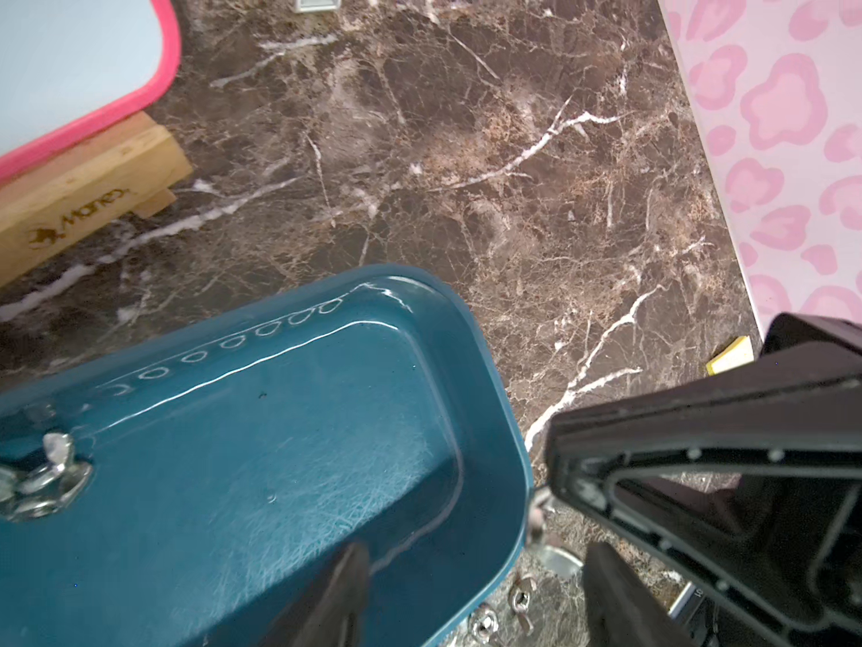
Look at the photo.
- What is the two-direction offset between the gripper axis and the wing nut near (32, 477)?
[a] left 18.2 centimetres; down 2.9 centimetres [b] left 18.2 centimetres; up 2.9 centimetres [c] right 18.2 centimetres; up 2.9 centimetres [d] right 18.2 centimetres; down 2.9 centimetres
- a
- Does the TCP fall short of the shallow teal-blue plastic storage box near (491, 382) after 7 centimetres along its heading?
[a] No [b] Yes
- b
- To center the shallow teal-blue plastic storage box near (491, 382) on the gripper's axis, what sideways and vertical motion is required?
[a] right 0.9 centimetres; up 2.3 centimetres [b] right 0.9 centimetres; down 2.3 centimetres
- b
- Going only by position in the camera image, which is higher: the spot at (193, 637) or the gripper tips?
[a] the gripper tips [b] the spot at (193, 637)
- a
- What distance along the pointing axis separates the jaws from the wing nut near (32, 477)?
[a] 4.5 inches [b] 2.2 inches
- b
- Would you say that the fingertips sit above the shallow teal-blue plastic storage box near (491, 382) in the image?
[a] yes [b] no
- b
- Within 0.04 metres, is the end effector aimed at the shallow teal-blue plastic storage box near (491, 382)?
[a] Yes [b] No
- a
